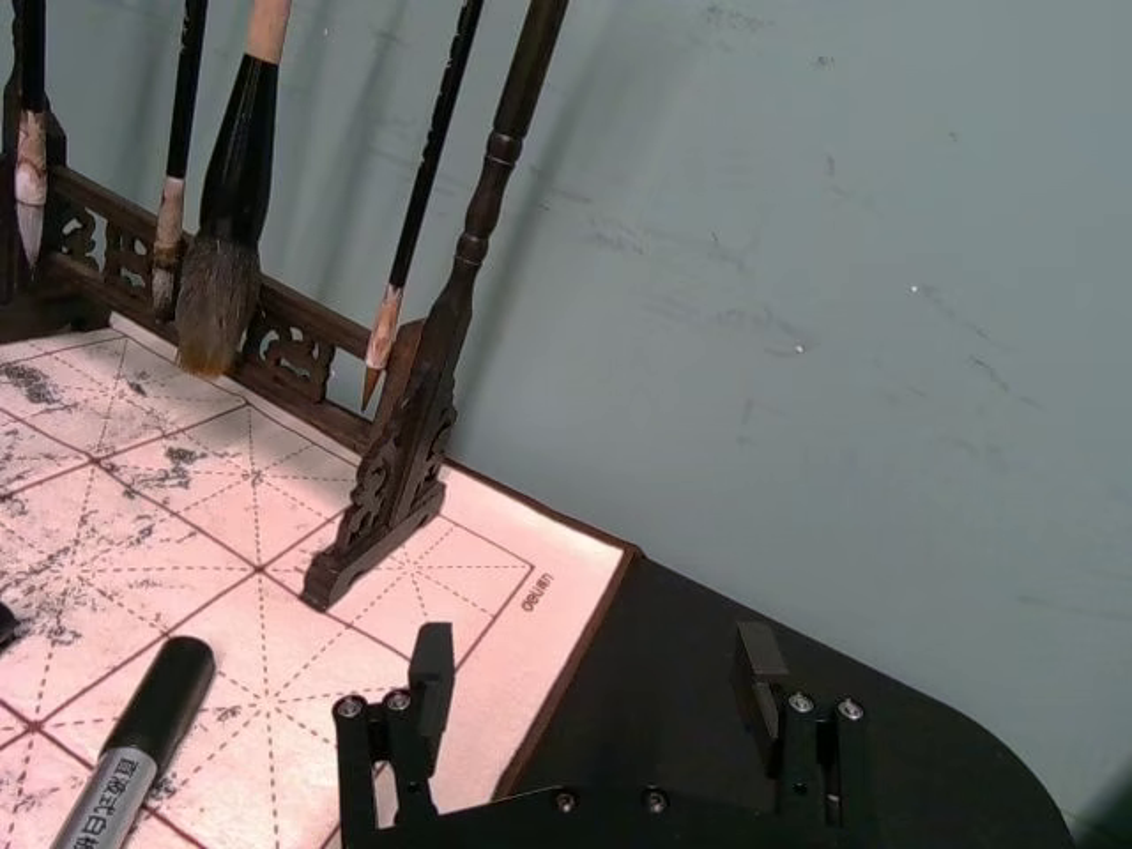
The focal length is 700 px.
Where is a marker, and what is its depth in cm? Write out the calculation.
Pixel: (133, 743)
Edges: (110, 735), (167, 767)
Size in the image = sqrt((167 - 110)^2 + (767 - 735)^2) = 65 px
Physical size ≈ 2.0 cm
Distance = focal length * physical size / size in the image = 700 * 2.0 / 65 = 21.5 cm
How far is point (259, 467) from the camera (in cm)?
37.5
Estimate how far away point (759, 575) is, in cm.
43.2
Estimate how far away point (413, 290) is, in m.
0.43
